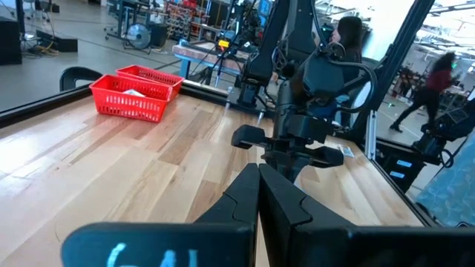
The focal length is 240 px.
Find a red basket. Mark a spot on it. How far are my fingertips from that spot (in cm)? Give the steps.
Where the fingertips would meet: pixel (261, 178), depth ≈ 11.0 cm
Red basket: pixel (116, 103), depth ≈ 48.2 cm
Forward = object depth - fingertip depth = 48.2 - 11.0 = 37.2 cm
Right of the fingertips ≈ -25.8 cm
Down from the fingertips ≈ -8.5 cm
Total distance = sqrt(forward^2 + right^2 + down^2) = sqrt(37.2^2 + (-25.8)^2 + (-8.5)^2) = 46.1 cm
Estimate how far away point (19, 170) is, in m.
0.306
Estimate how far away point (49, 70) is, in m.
2.953
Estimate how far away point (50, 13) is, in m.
3.952
